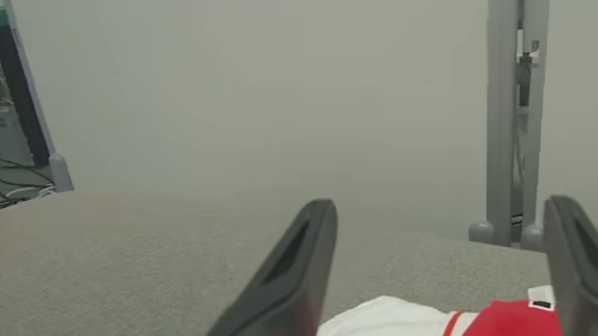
The direct distance between the surface at (286, 36) and the surface at (157, 234) works out to 14.9 inches.
The surface at (72, 330) and the surface at (57, 42) are 31.3 inches apart.
Going straight from the surface at (164, 326) to the surface at (452, 117) covers 17.8 inches.
For the surface at (452, 117) versus the surface at (57, 42), closer to the camera is the surface at (452, 117).
The surface at (497, 218) is at a depth of 26.8 inches.
Checking the surface at (164, 326) against the surface at (286, 36), the farther from the camera turns out to be the surface at (286, 36).
The surface at (72, 330) is at a depth of 14.8 inches.
The estimated depth of the surface at (157, 234) from the camera is 20.0 inches.
